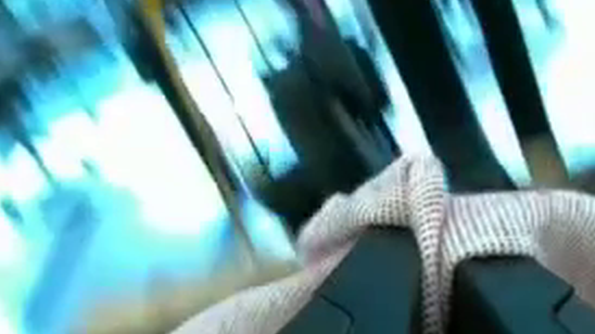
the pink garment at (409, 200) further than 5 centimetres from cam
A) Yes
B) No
A) Yes

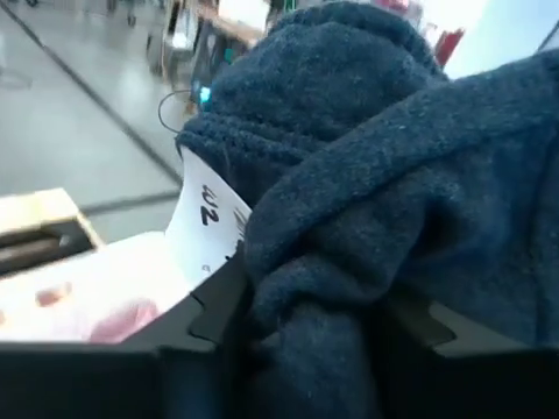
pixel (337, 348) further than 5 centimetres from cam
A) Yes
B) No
A) Yes

